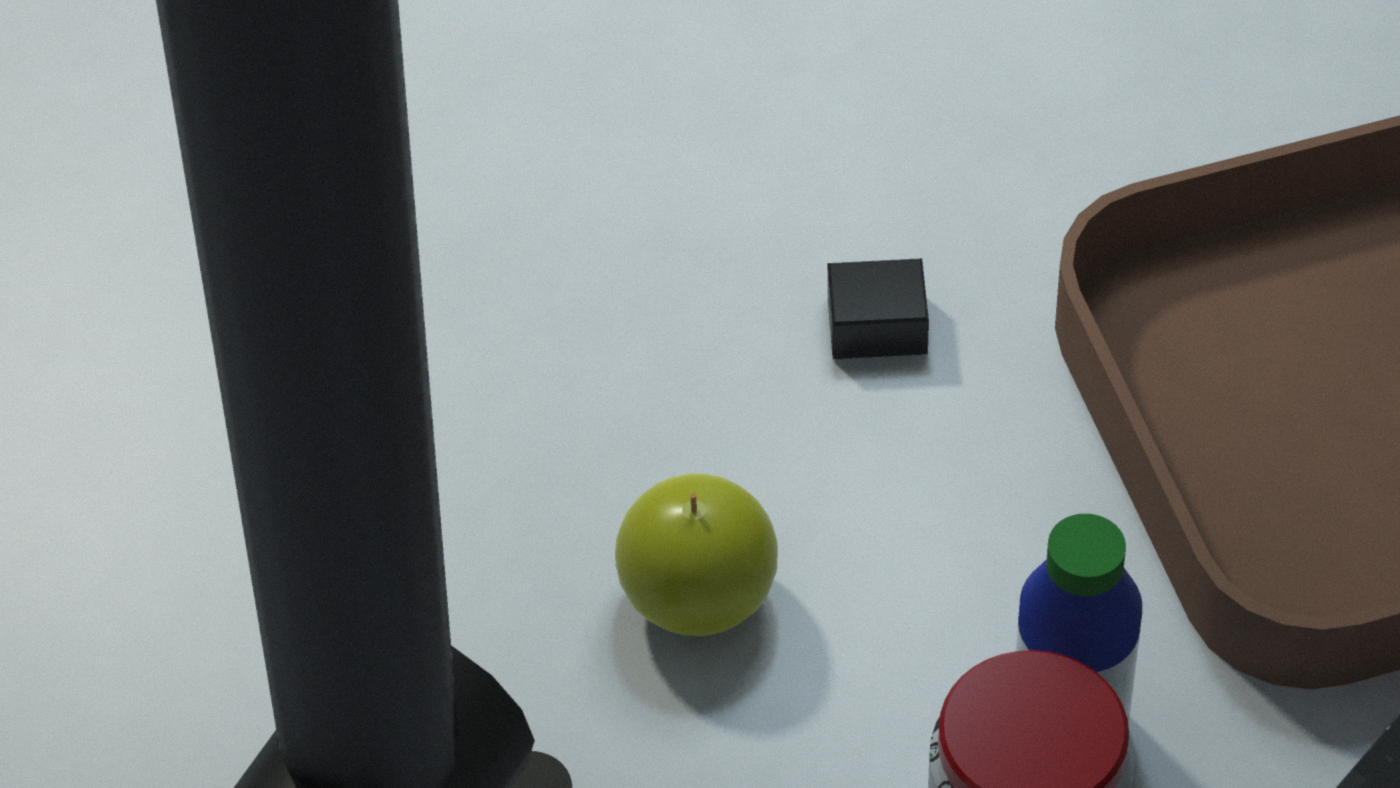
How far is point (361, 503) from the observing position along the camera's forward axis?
1.024m

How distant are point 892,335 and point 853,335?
0.058 ft

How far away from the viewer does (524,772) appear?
137.1cm

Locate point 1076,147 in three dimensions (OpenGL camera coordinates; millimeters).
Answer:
(178, 117, -1605)

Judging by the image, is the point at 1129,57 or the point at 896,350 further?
the point at 1129,57

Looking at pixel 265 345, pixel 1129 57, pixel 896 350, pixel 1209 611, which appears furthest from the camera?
pixel 1129 57

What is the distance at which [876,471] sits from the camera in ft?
4.889

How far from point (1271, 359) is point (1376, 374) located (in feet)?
0.153

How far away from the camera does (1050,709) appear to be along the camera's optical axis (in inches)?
50.56

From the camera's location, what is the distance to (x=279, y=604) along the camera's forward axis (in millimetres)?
1078

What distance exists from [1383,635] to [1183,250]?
24.3cm

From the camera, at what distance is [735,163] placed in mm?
1605

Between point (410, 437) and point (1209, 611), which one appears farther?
point (1209, 611)

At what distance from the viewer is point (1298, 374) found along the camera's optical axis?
1.512m

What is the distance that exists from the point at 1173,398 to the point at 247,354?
0.635 m

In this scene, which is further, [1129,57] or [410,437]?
[1129,57]

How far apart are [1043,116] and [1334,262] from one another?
0.160m

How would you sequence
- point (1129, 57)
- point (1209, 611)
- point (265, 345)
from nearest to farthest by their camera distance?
point (265, 345), point (1209, 611), point (1129, 57)

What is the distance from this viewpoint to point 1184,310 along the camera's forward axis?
1537 mm

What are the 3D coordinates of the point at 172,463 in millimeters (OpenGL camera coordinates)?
(-234, -31, -1505)

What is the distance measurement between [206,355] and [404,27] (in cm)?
22.0

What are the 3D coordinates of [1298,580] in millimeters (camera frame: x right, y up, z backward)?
(255, -79, -1443)

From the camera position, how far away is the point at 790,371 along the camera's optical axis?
152.6 cm
